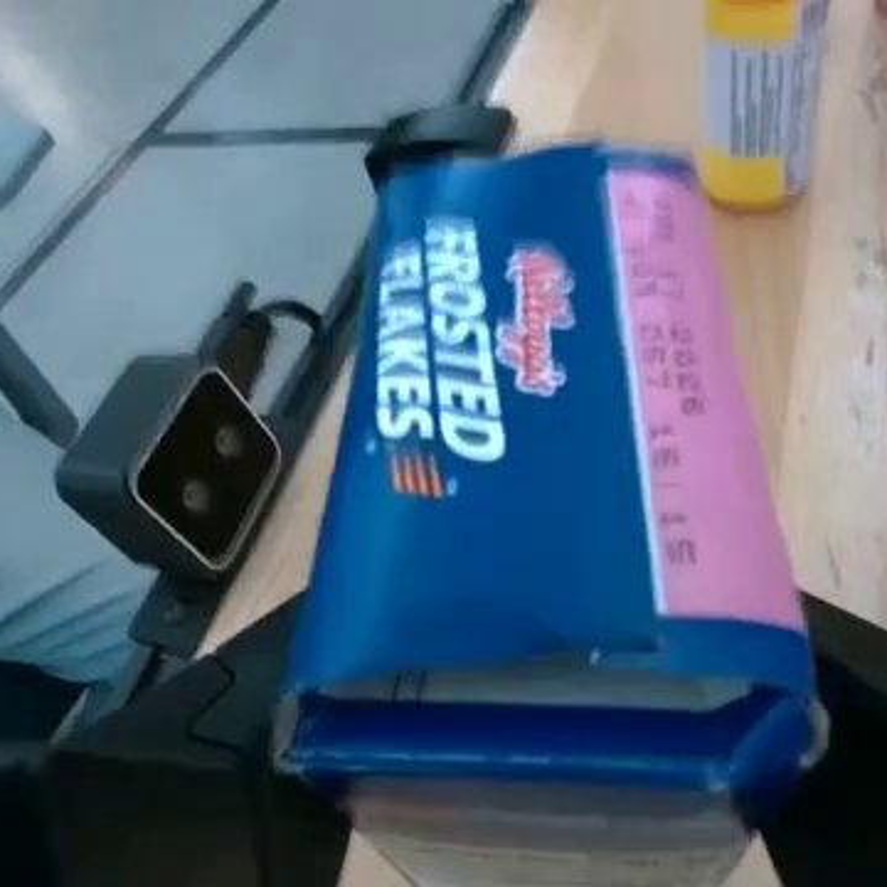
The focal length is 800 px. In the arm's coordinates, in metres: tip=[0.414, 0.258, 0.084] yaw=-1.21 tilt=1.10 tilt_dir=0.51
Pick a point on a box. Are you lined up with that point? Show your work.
Box: pixel (548, 718)
Where the gripper would land if it went straight down: (534, 585)
Error right in the image ≈ 0.007 m
Error up in the image ≈ -0.035 m
Image right, in the arm's axes = (cos(yaw), sin(yaw)) = (cos(-1.21), sin(-1.21)) = (0.353, -0.936)
Image up, in the arm's axes = (-sin(yaw), cos(yaw)) = (0.936, 0.353)
Move = error right × image right + error up × image up = 0.007 × (0.353, -0.936) + (-0.035) × (0.936, 0.353) = (-0.030, -0.019) m
Target = tip + move = (0.414, 0.258) + (-0.030, -0.019) = (0.384, 0.239) m
Length of the move = √((-0.030)² + (-0.019)²) = 0.036 m
Lined up (within 0.02 m)? 0.036 ≥ 0.02, so no
